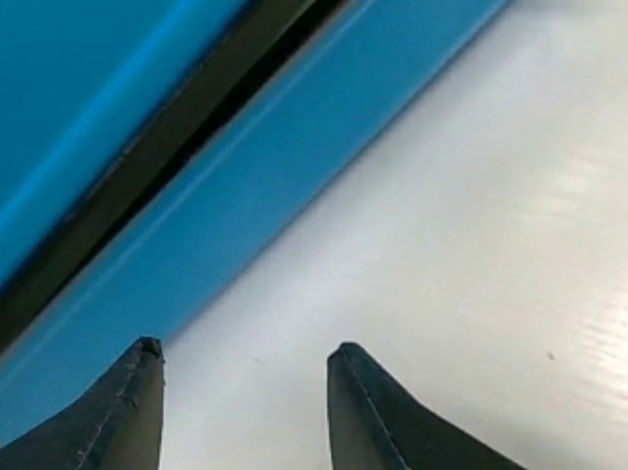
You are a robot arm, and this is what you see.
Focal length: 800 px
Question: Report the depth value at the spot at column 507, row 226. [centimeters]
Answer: I'd estimate 29.6 cm.

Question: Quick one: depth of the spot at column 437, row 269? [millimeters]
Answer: I'd say 304 mm.

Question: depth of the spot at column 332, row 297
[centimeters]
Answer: The camera is 32.0 cm from the spot at column 332, row 297.

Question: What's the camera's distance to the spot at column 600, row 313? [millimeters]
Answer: It's about 276 mm away.

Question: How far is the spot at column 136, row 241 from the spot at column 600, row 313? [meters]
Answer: I'd say 0.158 m.

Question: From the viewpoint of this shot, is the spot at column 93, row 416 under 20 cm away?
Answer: Yes

